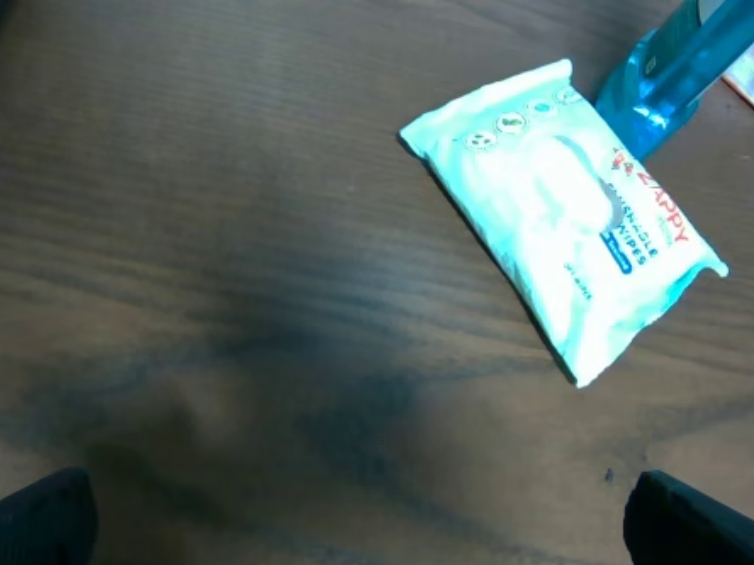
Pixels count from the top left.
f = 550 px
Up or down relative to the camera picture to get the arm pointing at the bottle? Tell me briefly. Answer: Up, in the image.
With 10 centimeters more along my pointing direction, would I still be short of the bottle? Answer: Yes
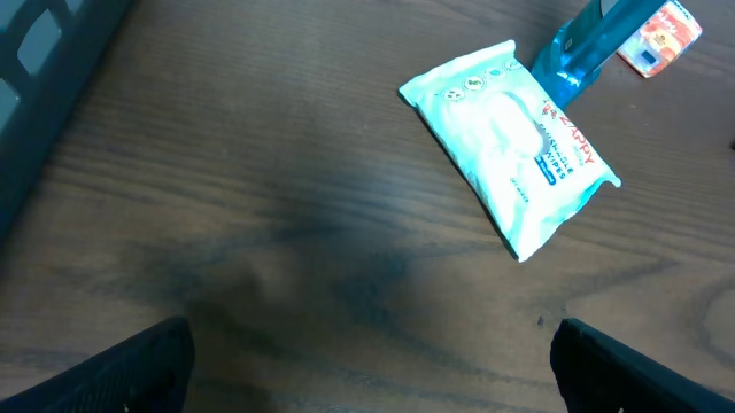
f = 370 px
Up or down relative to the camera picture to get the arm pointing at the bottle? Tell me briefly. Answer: Up, in the image.
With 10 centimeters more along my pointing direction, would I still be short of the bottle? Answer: Yes
